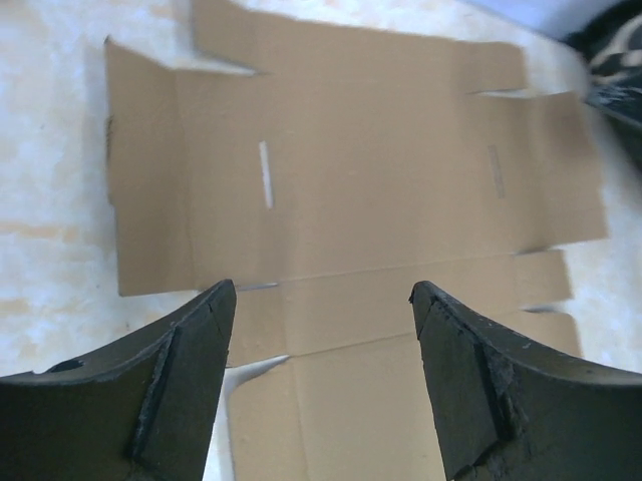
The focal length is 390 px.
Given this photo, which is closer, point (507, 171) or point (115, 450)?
point (115, 450)

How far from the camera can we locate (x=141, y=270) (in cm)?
26.3

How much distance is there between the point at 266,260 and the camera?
31.8 centimetres

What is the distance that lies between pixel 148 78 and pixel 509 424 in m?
0.332

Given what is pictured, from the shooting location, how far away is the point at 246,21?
0.343 m

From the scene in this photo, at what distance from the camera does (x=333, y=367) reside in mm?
324

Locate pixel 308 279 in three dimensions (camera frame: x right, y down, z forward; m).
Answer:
(-0.015, 0.032, 0.328)

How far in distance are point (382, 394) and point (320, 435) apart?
0.063 m

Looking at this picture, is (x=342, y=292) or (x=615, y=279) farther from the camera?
(x=615, y=279)

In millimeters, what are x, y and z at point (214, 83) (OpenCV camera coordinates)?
(-93, -131, 324)

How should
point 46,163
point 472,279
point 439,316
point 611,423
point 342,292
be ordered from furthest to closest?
1. point 472,279
2. point 342,292
3. point 46,163
4. point 439,316
5. point 611,423

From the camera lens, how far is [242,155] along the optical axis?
1.062ft

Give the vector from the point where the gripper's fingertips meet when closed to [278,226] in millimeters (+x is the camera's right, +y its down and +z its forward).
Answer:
(-40, -31, 176)

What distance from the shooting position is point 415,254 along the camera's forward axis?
1.219 feet

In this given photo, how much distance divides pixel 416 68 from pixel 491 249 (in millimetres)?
204

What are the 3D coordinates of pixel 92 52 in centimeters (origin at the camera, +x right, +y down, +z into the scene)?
(-17.6, -14.3, 29.3)

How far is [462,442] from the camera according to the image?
0.097 metres

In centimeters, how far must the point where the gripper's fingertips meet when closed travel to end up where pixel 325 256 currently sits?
18.8

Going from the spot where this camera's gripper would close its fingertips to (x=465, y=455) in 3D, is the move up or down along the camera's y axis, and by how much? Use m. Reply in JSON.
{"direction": "down", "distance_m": 0.033}

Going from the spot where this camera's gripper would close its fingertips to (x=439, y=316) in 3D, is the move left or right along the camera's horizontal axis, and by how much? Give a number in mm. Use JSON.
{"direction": "right", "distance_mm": 33}

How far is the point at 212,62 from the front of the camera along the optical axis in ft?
1.070

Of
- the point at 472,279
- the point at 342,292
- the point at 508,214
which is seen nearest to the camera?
the point at 342,292

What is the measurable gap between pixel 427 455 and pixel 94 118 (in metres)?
0.387

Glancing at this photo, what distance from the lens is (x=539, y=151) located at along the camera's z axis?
45.8 cm

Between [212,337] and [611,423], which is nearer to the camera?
[611,423]

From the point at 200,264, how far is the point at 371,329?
0.507ft

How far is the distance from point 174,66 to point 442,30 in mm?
293
